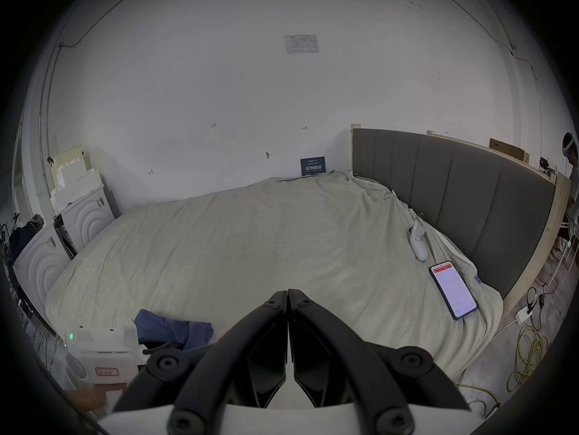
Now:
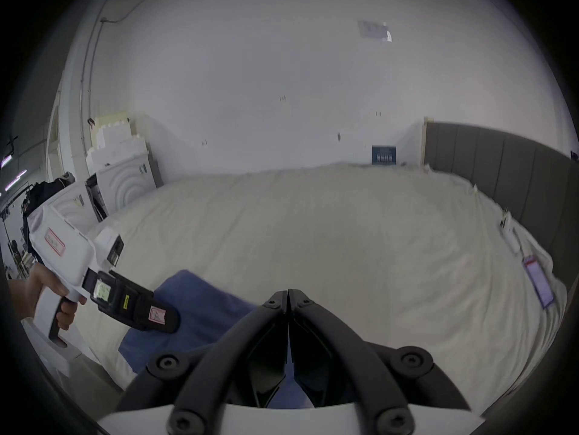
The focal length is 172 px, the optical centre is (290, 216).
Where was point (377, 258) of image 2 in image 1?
[259, 279]
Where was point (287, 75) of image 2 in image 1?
[216, 102]
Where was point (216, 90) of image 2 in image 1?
[156, 121]
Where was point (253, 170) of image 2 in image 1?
[195, 194]
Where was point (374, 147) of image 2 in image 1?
[302, 160]
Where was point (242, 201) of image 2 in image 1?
[178, 233]
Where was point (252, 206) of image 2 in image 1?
[184, 238]
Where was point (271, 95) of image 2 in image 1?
[203, 123]
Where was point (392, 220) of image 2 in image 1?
[285, 243]
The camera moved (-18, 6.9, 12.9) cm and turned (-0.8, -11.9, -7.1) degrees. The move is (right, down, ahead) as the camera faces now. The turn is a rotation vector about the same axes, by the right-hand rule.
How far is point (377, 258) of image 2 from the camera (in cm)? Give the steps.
Match in image 1: (259, 279)
Lens distortion: too large to triangulate
Depth ≈ 30.5 cm
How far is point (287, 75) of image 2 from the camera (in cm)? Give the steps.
Match in image 1: (216, 102)
Lens distortion: too large to triangulate
Depth ≈ 85.0 cm
